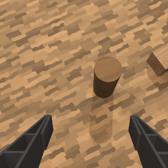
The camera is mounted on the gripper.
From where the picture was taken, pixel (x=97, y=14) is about 364 millimeters away.
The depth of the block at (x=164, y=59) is 283 millimeters.
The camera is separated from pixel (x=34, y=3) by 382 millimeters.
